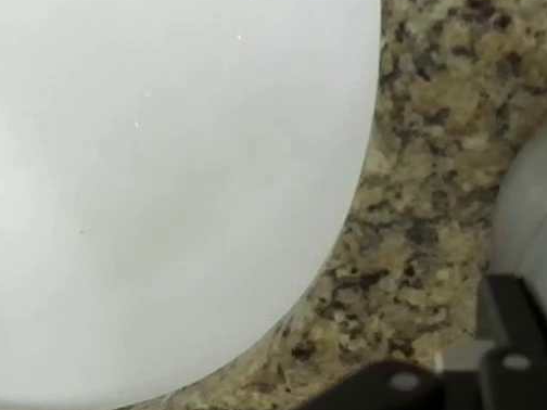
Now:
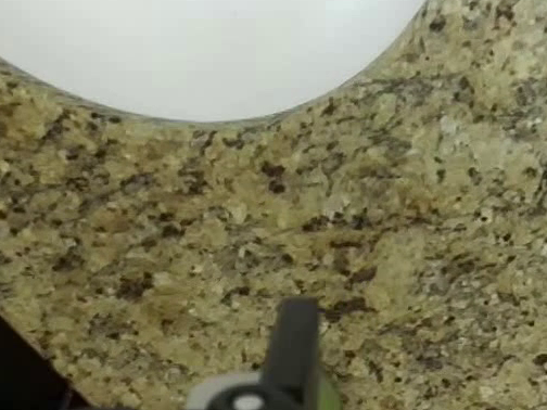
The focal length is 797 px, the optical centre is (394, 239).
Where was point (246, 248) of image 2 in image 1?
out of view
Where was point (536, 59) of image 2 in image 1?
hidden
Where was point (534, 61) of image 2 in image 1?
hidden
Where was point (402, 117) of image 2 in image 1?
out of view
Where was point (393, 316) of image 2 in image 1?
out of view
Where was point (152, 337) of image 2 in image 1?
out of view
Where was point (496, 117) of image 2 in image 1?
out of view
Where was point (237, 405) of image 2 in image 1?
on the gripper
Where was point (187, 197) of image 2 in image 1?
out of view
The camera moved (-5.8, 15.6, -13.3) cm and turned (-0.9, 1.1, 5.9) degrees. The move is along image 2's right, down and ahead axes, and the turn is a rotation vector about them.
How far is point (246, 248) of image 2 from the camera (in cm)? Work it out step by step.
In image 1: out of view, so can't triangulate
Depth ≈ 48.5 cm
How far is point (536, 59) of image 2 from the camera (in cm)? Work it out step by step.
In image 1: hidden, so can't triangulate
Depth ≈ 43.6 cm
